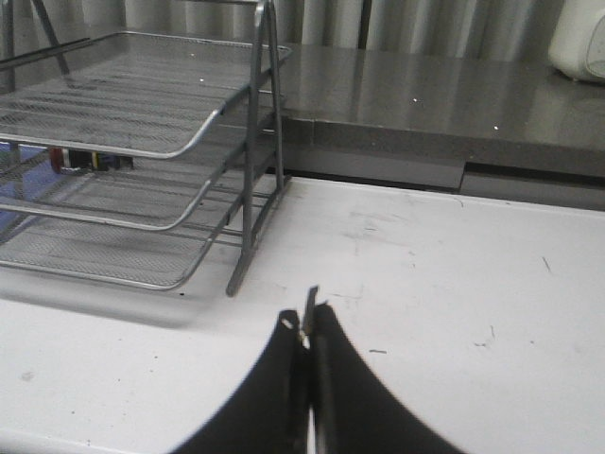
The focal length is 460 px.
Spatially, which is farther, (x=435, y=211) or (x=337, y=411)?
(x=435, y=211)

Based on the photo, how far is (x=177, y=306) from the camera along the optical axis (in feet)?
1.491

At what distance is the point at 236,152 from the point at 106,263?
186 millimetres

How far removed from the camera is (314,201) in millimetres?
658

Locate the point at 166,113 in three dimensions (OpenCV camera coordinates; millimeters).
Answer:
(-133, -103, 469)

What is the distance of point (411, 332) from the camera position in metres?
0.439

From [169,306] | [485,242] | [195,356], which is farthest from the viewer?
[485,242]

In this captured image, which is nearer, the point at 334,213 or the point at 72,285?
the point at 72,285

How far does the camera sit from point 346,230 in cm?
59.5

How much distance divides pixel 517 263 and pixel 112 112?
476 millimetres

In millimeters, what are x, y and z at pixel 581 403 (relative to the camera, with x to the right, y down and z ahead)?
(228, 151, 379)

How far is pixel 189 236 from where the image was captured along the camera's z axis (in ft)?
1.790

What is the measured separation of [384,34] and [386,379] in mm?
1091

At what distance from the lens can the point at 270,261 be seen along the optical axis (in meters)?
0.528

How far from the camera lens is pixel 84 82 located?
1.788 feet

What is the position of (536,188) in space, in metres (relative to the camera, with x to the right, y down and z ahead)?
(0.342, -0.040, 0.677)

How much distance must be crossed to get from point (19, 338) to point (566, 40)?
1063 mm

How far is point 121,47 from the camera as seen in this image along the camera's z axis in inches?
26.26

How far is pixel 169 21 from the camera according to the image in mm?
1258

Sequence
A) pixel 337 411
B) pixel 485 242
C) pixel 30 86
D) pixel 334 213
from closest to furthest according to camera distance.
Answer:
pixel 337 411, pixel 30 86, pixel 485 242, pixel 334 213

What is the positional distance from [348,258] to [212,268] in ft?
0.511

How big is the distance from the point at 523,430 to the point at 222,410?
359 millimetres

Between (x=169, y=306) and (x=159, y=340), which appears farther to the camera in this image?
(x=169, y=306)
